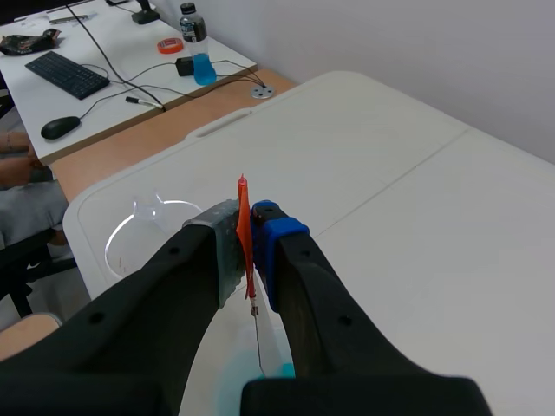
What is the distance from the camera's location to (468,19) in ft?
1.79

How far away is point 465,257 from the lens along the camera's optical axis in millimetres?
367

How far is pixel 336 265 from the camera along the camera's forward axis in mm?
373

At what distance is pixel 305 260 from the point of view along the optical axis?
8.8cm

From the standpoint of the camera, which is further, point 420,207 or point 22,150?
point 22,150

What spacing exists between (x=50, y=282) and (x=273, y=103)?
57.43 inches

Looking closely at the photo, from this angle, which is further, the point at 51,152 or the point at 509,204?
the point at 51,152

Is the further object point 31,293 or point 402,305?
point 31,293

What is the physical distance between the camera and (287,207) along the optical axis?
0.43 meters

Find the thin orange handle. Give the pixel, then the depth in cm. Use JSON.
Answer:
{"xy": [243, 226], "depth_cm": 11.5}

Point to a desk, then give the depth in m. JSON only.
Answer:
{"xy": [114, 61], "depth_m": 1.183}

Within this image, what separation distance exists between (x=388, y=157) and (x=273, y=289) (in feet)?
1.35

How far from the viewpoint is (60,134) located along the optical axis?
2.988 feet

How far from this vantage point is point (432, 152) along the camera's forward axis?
18.74 inches

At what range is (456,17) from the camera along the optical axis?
55.8cm

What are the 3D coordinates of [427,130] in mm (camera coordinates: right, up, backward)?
(218, 113, -507)

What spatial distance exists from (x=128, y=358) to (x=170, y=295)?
0.02m

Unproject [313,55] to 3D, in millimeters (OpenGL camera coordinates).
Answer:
(81, 397, -889)

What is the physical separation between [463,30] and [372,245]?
1.414 ft
